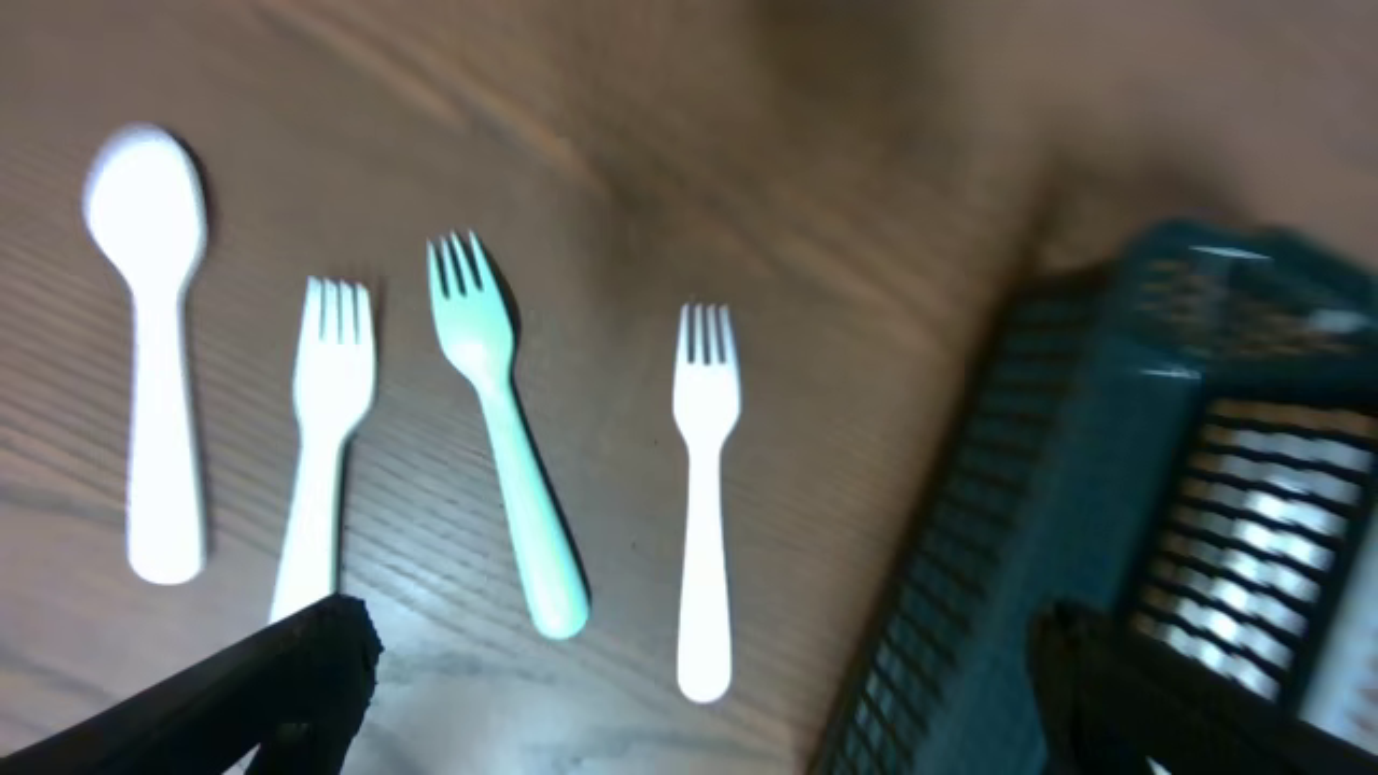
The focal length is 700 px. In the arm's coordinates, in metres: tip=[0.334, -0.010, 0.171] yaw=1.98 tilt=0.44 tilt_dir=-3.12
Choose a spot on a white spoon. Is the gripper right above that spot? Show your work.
White spoon: at (141, 205)
Spot straight below the gripper: (609, 452)
Error right in the image ≈ -0.163 m
Error up in the image ≈ 0.089 m
Image right, in the arm's axes = (cos(yaw), sin(yaw)) = (cos(1.98), sin(1.98)) = (-0.398, 0.917)
Image up, in the arm's axes = (-sin(yaw), cos(yaw)) = (-0.917, -0.398)
Move = error right × image right + error up × image up = -0.163 × (-0.398, 0.917) + 0.089 × (-0.917, -0.398) = (-0.017, -0.185) m
New position = tip + move = (0.334, -0.010) + (-0.017, -0.185) = (0.317, -0.195) m
Length of the move = √((-0.017)² + (-0.185)²) = 0.186 m
Lined up (within 0.02 m)? 0.186 ≥ 0.02, so no
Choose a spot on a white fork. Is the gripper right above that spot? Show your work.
White fork: at (705, 362)
Spot straight below the gripper: (609, 452)
Error right in the image ≈ 0.037 m
Error up in the image ≈ 0.036 m
Image right, in the arm's axes = (cos(yaw), sin(yaw)) = (cos(1.98), sin(1.98)) = (-0.398, 0.917)
Image up, in the arm's axes = (-sin(yaw), cos(yaw)) = (-0.917, -0.398)
Move = error right × image right + error up × image up = 0.037 × (-0.398, 0.917) + 0.036 × (-0.917, -0.398) = (-0.048, 0.020) m
New position = tip + move = (0.334, -0.010) + (-0.048, 0.020) = (0.286, 0.010) m
Length of the move = √((-0.048)² + 0.020²) = 0.052 m
Lined up (within 0.02 m)? 0.052 ≥ 0.02, so no
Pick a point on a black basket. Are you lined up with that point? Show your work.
Black basket: at (1150, 491)
Spot straight below the gripper: (609, 452)
Error right in the image ≈ 0.239 m
Error up in the image ≈ -0.020 m
Image right, in the arm's axes = (cos(yaw), sin(yaw)) = (cos(1.98), sin(1.98)) = (-0.398, 0.917)
Image up, in the arm's axes = (-sin(yaw), cos(yaw)) = (-0.917, -0.398)
Move = error right × image right + error up × image up = 0.239 × (-0.398, 0.917) + (-0.020) × (-0.917, -0.398) = (-0.077, 0.227) m
New position = tip + move = (0.334, -0.010) + (-0.077, 0.227) = (0.257, 0.217) m
Length of the move = √((-0.077)² + 0.227²) = 0.240 m
Lined up (within 0.02 m)? 0.240 ≥ 0.02, so no
